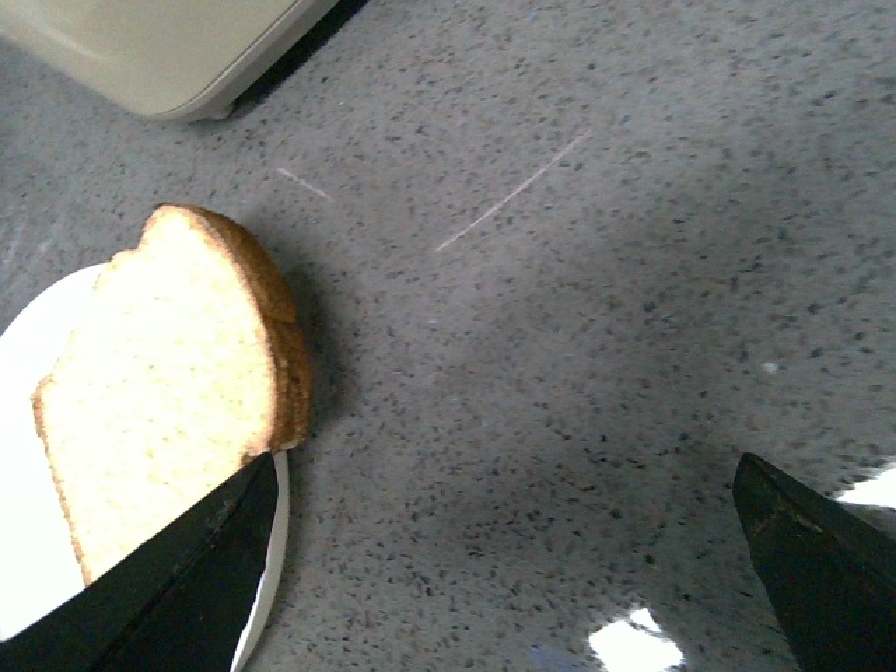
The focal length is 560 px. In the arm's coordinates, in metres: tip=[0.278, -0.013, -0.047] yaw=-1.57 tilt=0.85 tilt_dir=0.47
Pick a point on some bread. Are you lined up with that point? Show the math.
Bread: pixel (178, 378)
Where the gripper would land if lowered straight down: (572, 466)
Offset right in the image ~ -0.114 m
Offset up in the image ~ 0.025 m
Image right, in the arm's axes = (cos(yaw), sin(yaw)) = (cos(-1.57), sin(-1.57)) = (0.001, -1.000)
Image up, in the arm's axes = (-sin(yaw), cos(yaw)) = (1.000, 0.001)
Move = offset right * image right + offset up * image up = -0.114 * (0.001, -1.000) + 0.025 * (1.000, 0.001) = (0.025, 0.114) m
Target = tip + move = (0.278, -0.013) + (0.025, 0.114) = (0.303, 0.101) m
Length of the move = sqrt(0.025**2 + 0.114**2) = 0.117 m
Lined up (within 0.02 m)? 0.117 >= 0.02, so no
